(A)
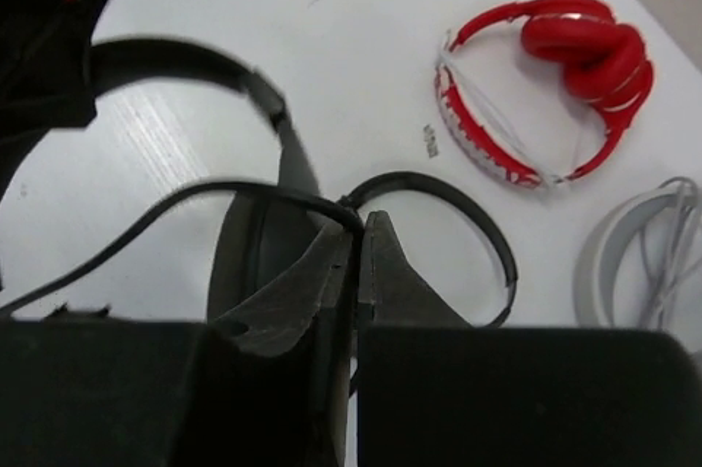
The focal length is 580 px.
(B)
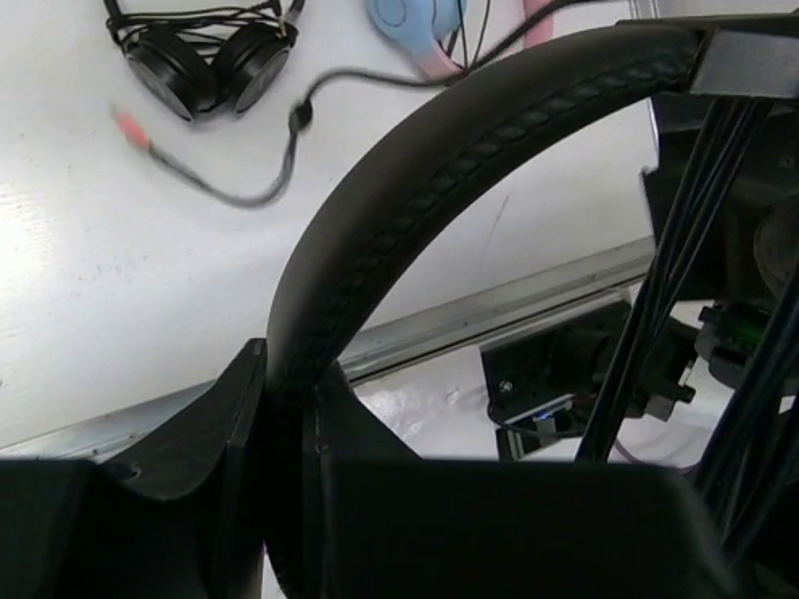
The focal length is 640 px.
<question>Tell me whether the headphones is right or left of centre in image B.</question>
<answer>left</answer>
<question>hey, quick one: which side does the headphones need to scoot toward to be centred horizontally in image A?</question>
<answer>left</answer>
